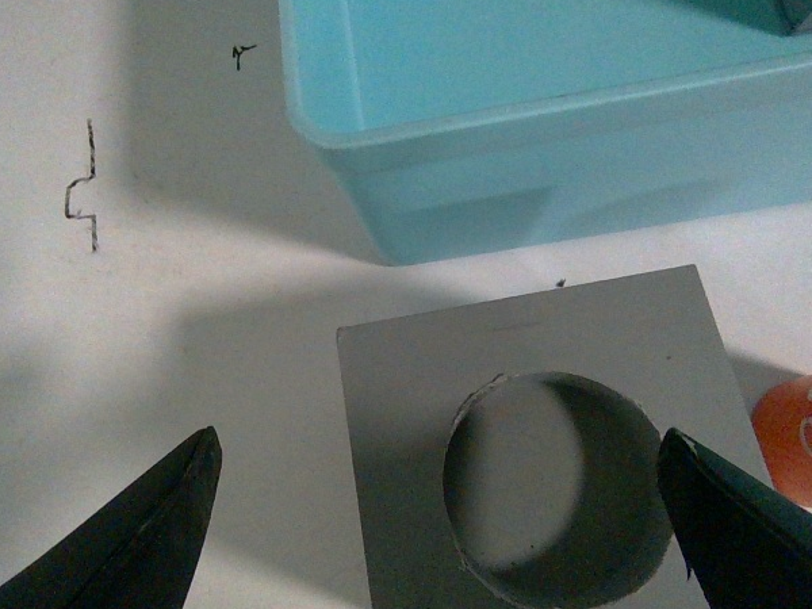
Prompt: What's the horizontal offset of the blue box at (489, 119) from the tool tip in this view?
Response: right by 0.016 m

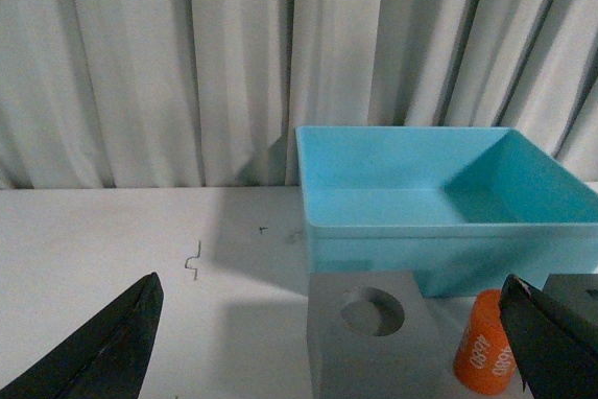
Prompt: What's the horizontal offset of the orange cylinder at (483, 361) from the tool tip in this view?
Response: right by 0.151 m

